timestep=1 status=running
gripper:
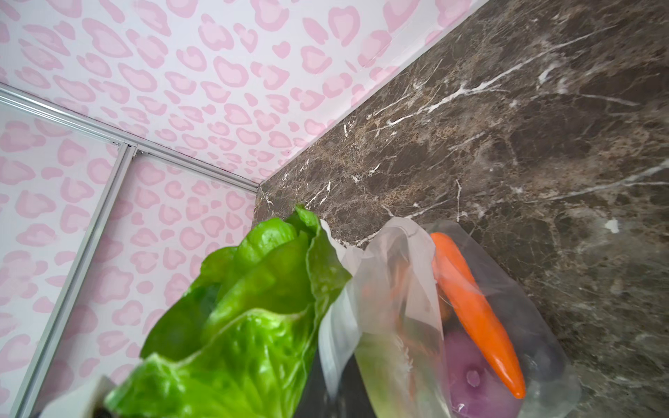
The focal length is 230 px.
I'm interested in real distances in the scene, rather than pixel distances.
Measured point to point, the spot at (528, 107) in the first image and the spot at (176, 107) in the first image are 73.8 centimetres apart.
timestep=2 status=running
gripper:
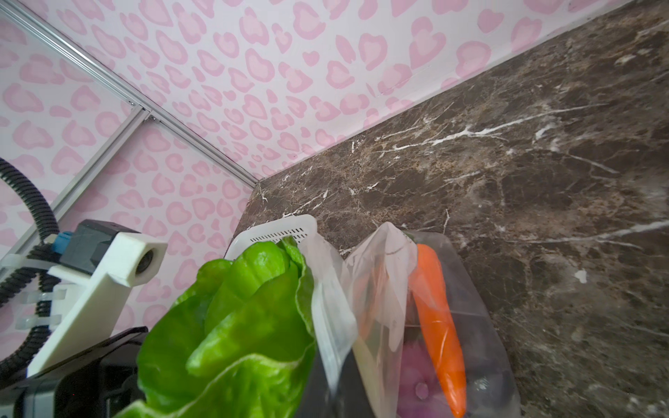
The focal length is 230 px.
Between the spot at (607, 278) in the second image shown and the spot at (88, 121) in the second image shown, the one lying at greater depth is the spot at (88, 121) in the second image shown.
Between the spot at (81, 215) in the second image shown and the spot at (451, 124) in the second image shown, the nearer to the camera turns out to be the spot at (451, 124) in the second image shown.
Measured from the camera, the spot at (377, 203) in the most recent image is 42.5 centimetres away.
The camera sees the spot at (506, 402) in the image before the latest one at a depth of 18.3 centimetres.
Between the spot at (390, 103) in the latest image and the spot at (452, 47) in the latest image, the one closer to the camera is the spot at (452, 47) in the latest image.
